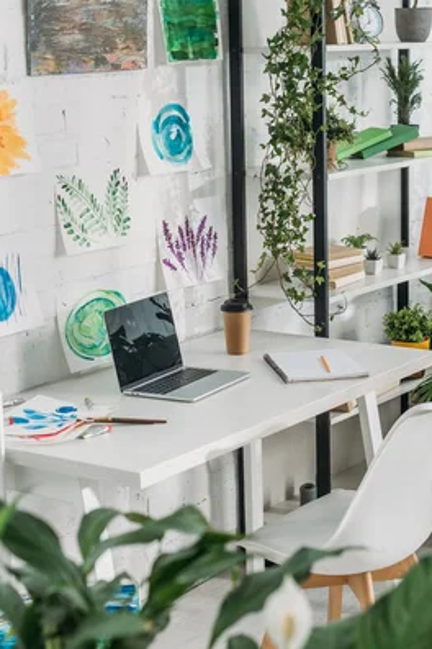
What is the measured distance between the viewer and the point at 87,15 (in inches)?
129

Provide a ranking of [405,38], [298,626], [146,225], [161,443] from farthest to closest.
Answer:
[405,38], [146,225], [161,443], [298,626]

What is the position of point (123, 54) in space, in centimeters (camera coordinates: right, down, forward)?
(-24, -69, 342)

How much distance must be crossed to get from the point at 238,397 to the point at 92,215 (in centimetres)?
61

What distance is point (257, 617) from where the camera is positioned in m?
3.54

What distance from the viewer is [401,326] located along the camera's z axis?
174 inches

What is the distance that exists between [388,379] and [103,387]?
0.72 meters

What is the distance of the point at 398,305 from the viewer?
4721 millimetres

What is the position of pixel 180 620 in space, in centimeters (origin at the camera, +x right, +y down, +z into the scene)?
(-9, 78, 359)

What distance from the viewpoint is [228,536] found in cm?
120

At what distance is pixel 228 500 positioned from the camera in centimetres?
404

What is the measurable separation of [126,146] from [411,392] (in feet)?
5.19

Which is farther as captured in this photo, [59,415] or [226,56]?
[226,56]

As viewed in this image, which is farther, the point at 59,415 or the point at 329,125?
the point at 329,125

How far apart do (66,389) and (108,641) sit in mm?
2115

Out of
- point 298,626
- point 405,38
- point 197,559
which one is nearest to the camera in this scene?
point 298,626

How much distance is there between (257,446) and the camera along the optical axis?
12.1ft

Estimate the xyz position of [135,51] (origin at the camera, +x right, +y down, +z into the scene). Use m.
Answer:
(-0.21, -0.70, 3.45)

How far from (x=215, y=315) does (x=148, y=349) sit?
2.05 ft

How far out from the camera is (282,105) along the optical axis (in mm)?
3693

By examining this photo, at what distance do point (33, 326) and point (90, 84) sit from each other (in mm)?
632

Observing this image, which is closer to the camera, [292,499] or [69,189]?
[69,189]

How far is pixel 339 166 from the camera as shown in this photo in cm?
389
